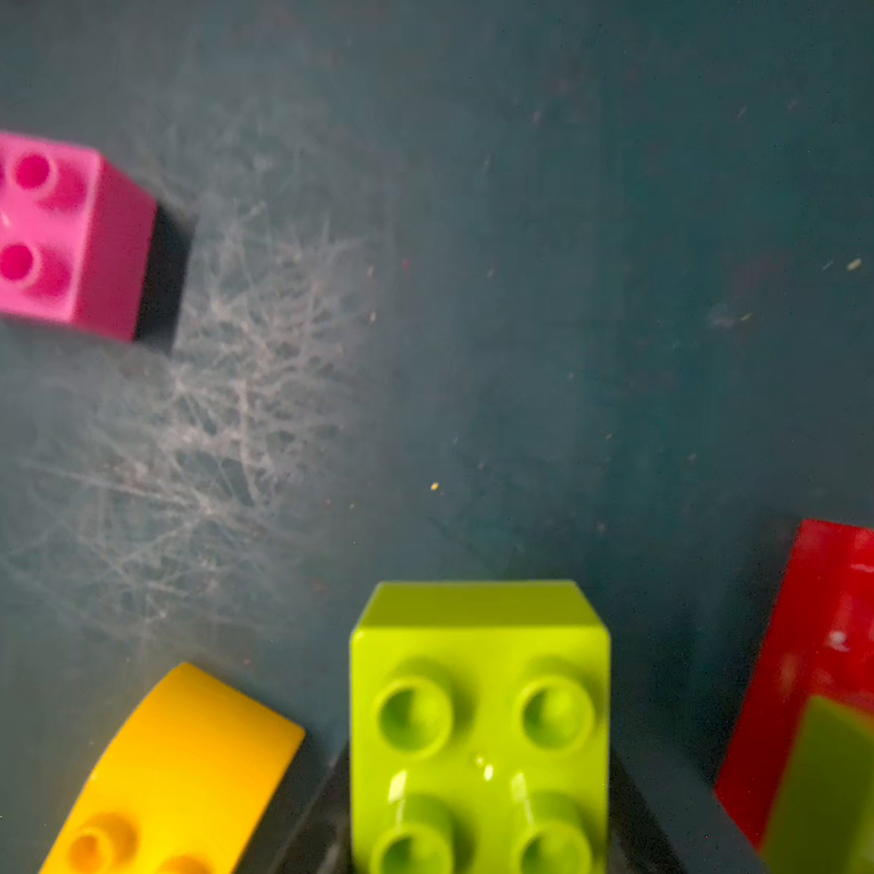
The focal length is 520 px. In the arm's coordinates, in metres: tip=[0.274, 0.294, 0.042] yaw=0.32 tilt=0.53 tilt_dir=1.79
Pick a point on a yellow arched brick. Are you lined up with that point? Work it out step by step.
Yellow arched brick: pixel (182, 789)
Spot straight below the gripper: (464, 748)
Error right in the image ~ -0.055 m
Error up in the image ~ -0.011 m
Image right, in the arm's axes = (cos(yaw), sin(yaw)) = (cos(0.32), sin(0.32)) = (0.949, 0.315)
Image up, in the arm's axes = (-sin(yaw), cos(yaw)) = (-0.315, 0.949)
Move = error right * image right + error up * image up = -0.055 * (0.949, 0.315) + (-0.011) * (-0.315, 0.949) = (-0.049, -0.028) m
Target = tip + move = (0.274, 0.294) + (-0.049, -0.028) = (0.225, 0.266) m
Length of the move = sqrt((-0.049)**2 + (-0.028)**2) = 0.056 m
Lined up (within 0.02 m)? 0.056 >= 0.02, so no
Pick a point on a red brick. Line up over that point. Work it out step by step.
Red brick: pixel (872, 639)
Spot straight below the gripper: (464, 748)
Error right in the image ~ 0.081 m
Error up in the image ~ 0.018 m
Image right, in the arm's axes = (cos(yaw), sin(yaw)) = (cos(0.32), sin(0.32)) = (0.949, 0.315)
Image up, in the arm's axes = (-sin(yaw), cos(yaw)) = (-0.315, 0.949)
Move = error right * image right + error up * image up = 0.081 * (0.949, 0.315) + 0.018 * (-0.315, 0.949) = (0.071, 0.043) m
Target = tip + move = (0.274, 0.294) + (0.071, 0.043) = (0.345, 0.337) m
Length of the move = sqrt(0.071**2 + 0.043**2) = 0.083 m
Lined up already (within 0.02 m)? 0.083 >= 0.02, so no
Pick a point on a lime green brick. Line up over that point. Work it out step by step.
Lime green brick: pixel (478, 745)
Spot straight below the gripper: (464, 748)
Error right in the image ~ -0.001 m
Error up in the image ~ 0.014 m
Image right, in the arm's axes = (cos(yaw), sin(yaw)) = (cos(0.32), sin(0.32)) = (0.949, 0.315)
Image up, in the arm's axes = (-sin(yaw), cos(yaw)) = (-0.315, 0.949)
Move = error right * image right + error up * image up = -0.001 * (0.949, 0.315) + 0.014 * (-0.315, 0.949) = (-0.005, 0.013) m
Target = tip + move = (0.274, 0.294) + (-0.005, 0.013) = (0.269, 0.307) m
Length of the move = sqrt((-0.005)**2 + 0.013**2) = 0.014 m
Lined up already (within 0.02 m)? 0.014 < 0.02, so yes
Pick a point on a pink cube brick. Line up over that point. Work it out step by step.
Pink cube brick: pixel (25, 227)
Spot straight below the gripper: (464, 748)
Error right in the image ~ -0.088 m
Error up in the image ~ 0.091 m
Image right, in the arm's axes = (cos(yaw), sin(yaw)) = (cos(0.32), sin(0.32)) = (0.949, 0.315)
Image up, in the arm's axes = (-sin(yaw), cos(yaw)) = (-0.315, 0.949)
Move = error right * image right + error up * image up = -0.088 * (0.949, 0.315) + 0.091 * (-0.315, 0.949) = (-0.112, 0.059) m
Target = tip + move = (0.274, 0.294) + (-0.112, 0.059) = (0.162, 0.353) m
Length of the move = sqrt((-0.112)**2 + 0.059**2) = 0.127 m
Lined up already (within 0.02 m)? 0.127 >= 0.02, so no
